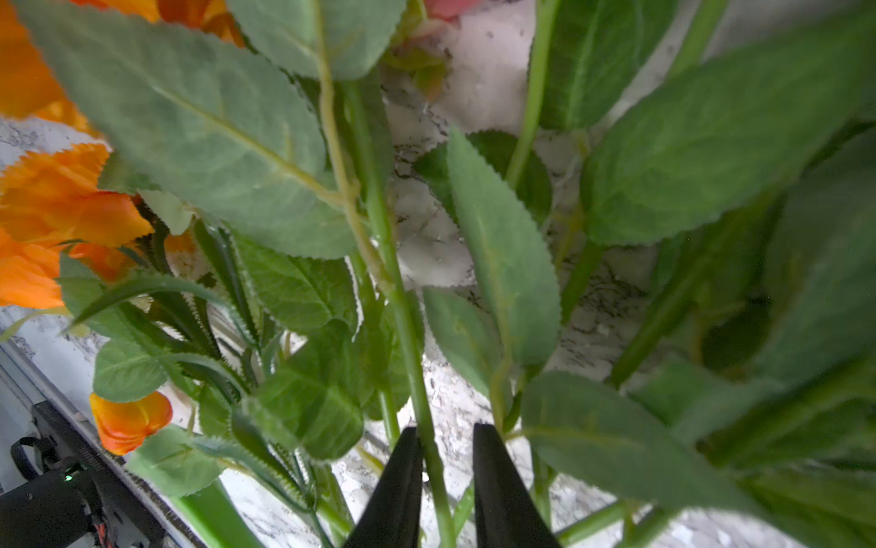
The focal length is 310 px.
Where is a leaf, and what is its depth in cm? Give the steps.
Pixel: (728, 130)
Opposite edges: (701, 66), (767, 187)
Size in pixels = sqrt((767 - 701)^2 + (187 - 66)^2) = 138 px
True size ≈ 2.5 cm
Distance from the camera = focal length * true size / size in pixels = 310 * 2.5 / 138 = 5.6 cm
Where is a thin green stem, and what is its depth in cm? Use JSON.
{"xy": [543, 42], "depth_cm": 7.2}
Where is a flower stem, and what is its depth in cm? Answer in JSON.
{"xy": [375, 200], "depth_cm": 7.9}
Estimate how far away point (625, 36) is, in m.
0.068
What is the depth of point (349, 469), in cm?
16.1
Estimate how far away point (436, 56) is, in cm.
10.7
